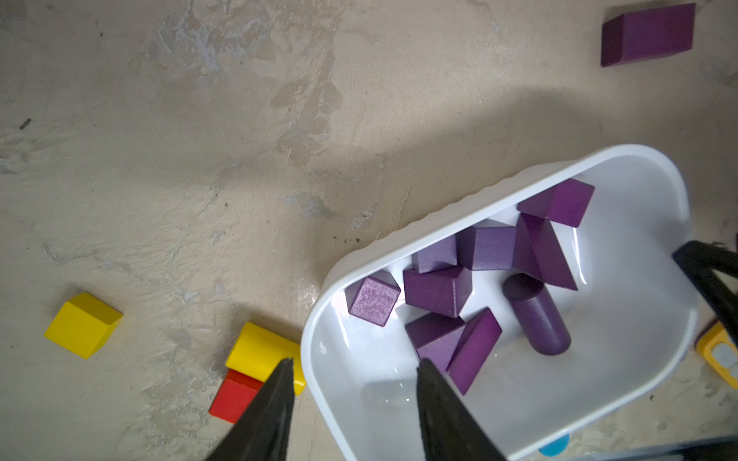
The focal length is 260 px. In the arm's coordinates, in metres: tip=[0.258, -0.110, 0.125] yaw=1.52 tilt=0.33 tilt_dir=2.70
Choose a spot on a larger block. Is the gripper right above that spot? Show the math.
Larger block: pixel (83, 325)
Going straight down, the gripper lands at: (338, 269)
Offset right in the picture ≈ -0.174 m
Offset up in the picture ≈ -0.027 m
Picture right, in the arm's axes = (cos(yaw), sin(yaw)) = (cos(1.52), sin(1.52)) = (0.051, 0.999)
Picture up, in the arm's axes = (-sin(yaw), cos(yaw)) = (-0.999, 0.051)
Move = offset right · picture right + offset up · picture up = -0.174 · (0.051, 0.999) + (-0.027) · (-0.999, 0.051) = (0.018, -0.175) m
New position = tip + move = (0.258, -0.110) + (0.018, -0.175) = (0.276, -0.285) m
Length of the move = √(0.018² + (-0.175)²) = 0.176 m
Lined up (within 0.02 m)? 0.176 ≥ 0.02, so no
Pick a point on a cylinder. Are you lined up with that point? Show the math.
Cylinder: pixel (526, 293)
Going straight down, the gripper lands at: (338, 269)
Offset right in the picture ≈ 0.142 m
Offset up in the picture ≈ -0.017 m
Picture right, in the arm's axes = (cos(yaw), sin(yaw)) = (cos(1.52), sin(1.52)) = (0.051, 0.999)
Picture up, in the arm's axes = (-sin(yaw), cos(yaw)) = (-0.999, 0.051)
Move = offset right · picture right + offset up · picture up = 0.142 · (0.051, 0.999) + (-0.017) · (-0.999, 0.051) = (0.024, 0.141) m
New position = tip + move = (0.258, -0.110) + (0.024, 0.141) = (0.282, 0.031) m
Length of the move = √(0.024² + 0.141²) = 0.143 m
Lined up (within 0.02 m)? 0.143 ≥ 0.02, so no
